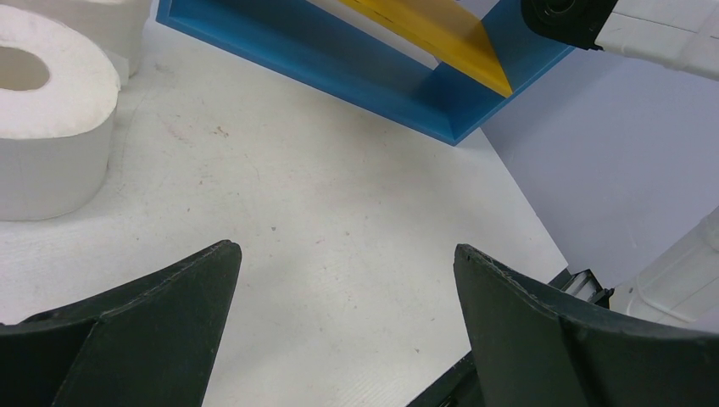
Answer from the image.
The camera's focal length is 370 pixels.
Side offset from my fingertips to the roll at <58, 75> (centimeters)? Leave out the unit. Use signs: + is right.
-19.1

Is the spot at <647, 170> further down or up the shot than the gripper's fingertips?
up

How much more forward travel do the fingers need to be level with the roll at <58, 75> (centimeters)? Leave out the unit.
13.3

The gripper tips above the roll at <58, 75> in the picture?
no

